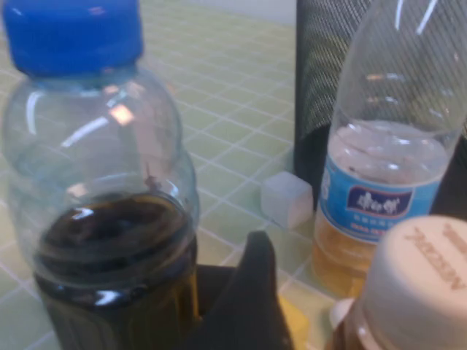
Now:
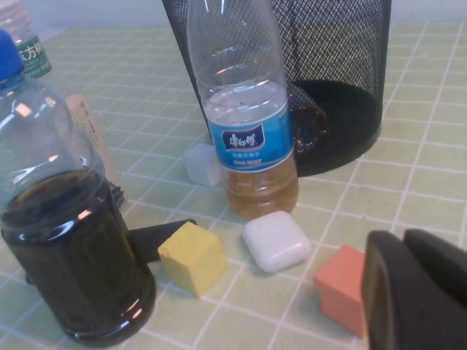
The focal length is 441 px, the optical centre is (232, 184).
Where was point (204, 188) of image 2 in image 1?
[276, 226]
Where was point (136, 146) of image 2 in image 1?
[199, 149]
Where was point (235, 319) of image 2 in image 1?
out of view
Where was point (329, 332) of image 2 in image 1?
out of view
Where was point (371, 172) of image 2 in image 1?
out of view
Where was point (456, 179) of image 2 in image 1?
out of view
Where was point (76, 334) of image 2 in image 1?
out of view
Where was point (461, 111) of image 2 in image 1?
out of view
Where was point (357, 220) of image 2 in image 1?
out of view
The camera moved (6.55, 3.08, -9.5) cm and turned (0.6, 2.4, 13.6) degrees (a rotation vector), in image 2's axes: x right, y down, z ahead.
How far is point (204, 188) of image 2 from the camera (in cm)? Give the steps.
In image 1: (276, 226)
Lens distortion: small
With the camera's turn undone = (276, 226) rotated by (-0.6, -2.4, -13.6) degrees = (267, 221)
Shift in x = 267 - 204 = 63 px
Pixels from centre = 267 - 232 = 35 px
Depth = (focal length · move right - pixels from centre · move ahead) / shift = (441 · 6.55 - 35 · (-9.5)) / 63 = (2888.55 - (-332.5)) / 63 = 3221.05 / 63 = 51.1 cm
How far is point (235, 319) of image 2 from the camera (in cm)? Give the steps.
In image 1: out of view, so can't triangulate
Estimated depth ≈ 36.5 cm
